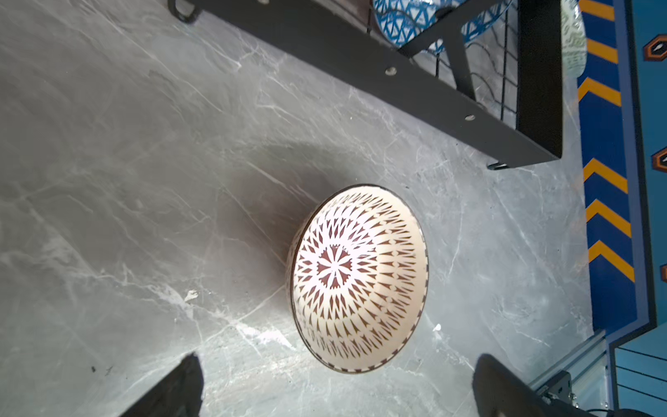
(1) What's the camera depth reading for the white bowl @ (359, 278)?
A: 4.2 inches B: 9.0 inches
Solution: B: 9.0 inches
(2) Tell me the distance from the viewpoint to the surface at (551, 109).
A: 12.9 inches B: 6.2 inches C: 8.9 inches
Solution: A: 12.9 inches
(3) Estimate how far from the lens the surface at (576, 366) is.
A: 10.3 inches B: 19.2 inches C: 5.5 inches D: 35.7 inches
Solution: B: 19.2 inches
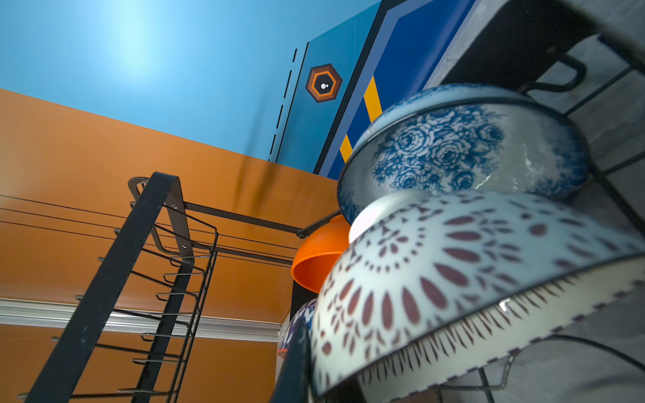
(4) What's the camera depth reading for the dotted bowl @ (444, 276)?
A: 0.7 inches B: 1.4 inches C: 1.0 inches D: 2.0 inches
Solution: D: 2.0 inches
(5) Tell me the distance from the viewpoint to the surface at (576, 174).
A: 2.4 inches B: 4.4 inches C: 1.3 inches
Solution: B: 4.4 inches
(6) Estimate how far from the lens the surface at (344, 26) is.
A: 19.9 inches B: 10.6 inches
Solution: B: 10.6 inches
